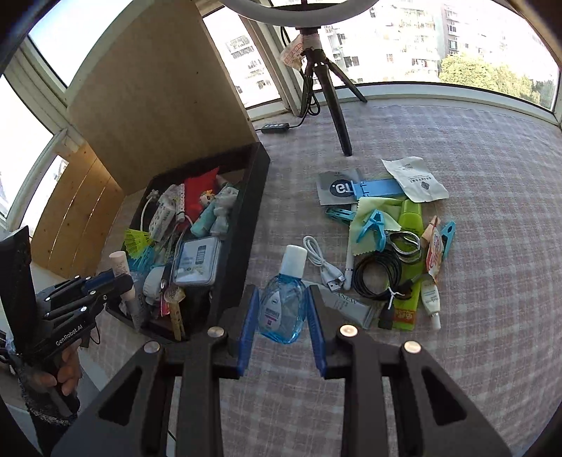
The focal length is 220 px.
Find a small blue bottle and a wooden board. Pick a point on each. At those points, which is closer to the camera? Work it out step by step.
Small blue bottle: at (281, 315), depth ≈ 10.6 cm
Wooden board: at (158, 103), depth ≈ 34.2 cm
Depths: 10.6 < 34.2
Closer: small blue bottle
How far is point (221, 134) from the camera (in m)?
0.391
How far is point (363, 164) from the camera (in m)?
0.312
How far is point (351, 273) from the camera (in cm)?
24.1
